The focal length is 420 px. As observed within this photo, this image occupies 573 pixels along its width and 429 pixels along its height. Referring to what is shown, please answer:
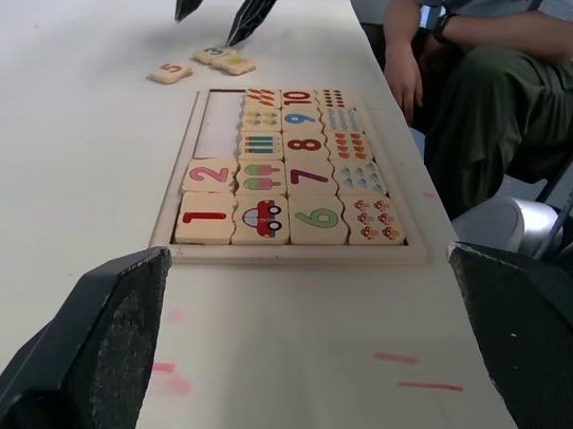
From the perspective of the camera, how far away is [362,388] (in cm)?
15.2

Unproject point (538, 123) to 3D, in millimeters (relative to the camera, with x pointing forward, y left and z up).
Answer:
(874, -523, 190)

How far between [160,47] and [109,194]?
257 mm

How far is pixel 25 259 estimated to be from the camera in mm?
191

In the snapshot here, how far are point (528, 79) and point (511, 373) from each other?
89.3 cm

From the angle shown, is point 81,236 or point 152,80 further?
point 152,80

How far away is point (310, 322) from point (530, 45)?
0.883 metres

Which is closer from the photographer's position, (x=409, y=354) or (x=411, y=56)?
(x=409, y=354)

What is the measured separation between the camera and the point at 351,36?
1.584 ft

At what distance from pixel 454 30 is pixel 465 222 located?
24.10 inches

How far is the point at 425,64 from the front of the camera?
3.040 ft

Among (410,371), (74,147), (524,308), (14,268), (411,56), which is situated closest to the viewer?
(524,308)

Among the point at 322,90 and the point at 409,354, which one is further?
the point at 322,90

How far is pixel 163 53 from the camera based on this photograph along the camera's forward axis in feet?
1.360

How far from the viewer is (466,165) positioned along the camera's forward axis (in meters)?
0.827

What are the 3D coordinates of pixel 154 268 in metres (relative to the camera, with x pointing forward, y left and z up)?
(0.091, 0.029, -0.012)

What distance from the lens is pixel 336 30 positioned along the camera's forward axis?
498mm

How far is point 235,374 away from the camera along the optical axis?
6.01 inches

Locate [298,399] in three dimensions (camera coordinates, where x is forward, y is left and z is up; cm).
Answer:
(14.7, -0.4, -6.6)

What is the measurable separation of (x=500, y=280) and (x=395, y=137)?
231 millimetres

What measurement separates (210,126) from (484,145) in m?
0.683

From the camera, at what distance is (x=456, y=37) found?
2.897 feet

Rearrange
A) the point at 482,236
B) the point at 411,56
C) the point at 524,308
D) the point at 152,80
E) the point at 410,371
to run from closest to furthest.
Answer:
the point at 524,308, the point at 410,371, the point at 152,80, the point at 482,236, the point at 411,56
